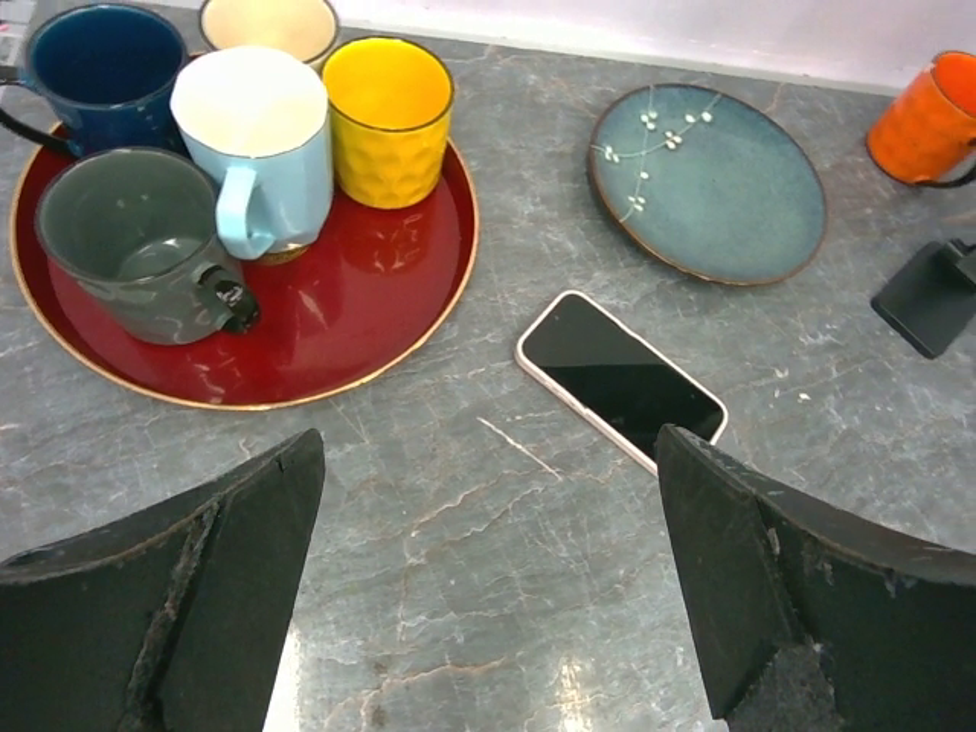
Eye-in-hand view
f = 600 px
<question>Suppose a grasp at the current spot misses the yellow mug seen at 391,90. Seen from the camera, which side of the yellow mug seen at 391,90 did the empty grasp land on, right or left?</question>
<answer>Right</answer>
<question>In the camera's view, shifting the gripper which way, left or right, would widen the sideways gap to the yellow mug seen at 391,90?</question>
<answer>Right</answer>
